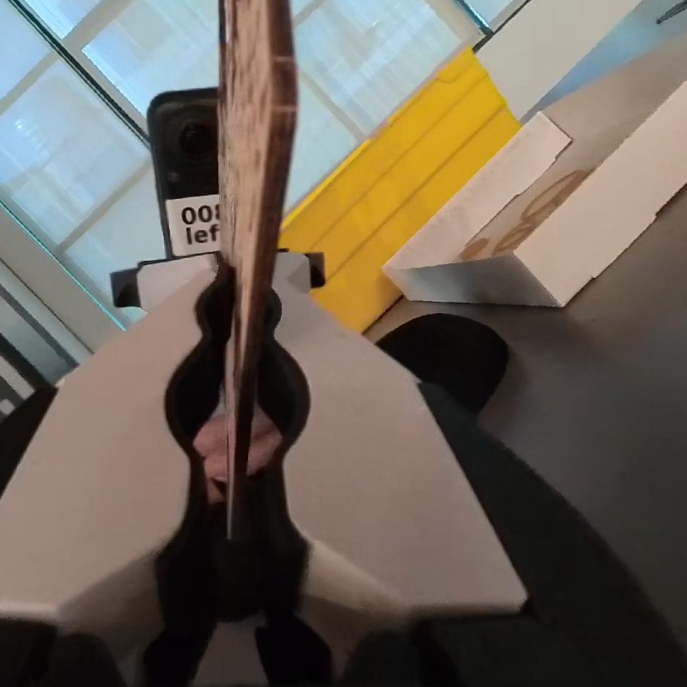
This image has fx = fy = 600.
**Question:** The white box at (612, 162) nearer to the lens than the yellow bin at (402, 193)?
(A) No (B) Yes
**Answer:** B

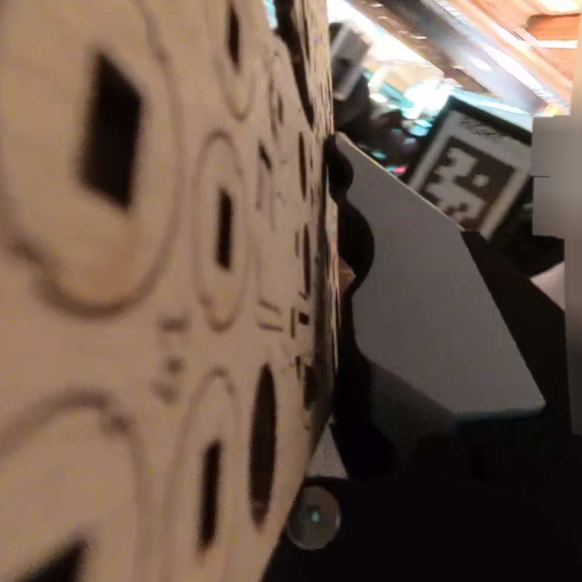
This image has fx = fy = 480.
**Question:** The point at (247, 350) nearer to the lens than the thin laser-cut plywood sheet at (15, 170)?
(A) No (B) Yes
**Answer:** A

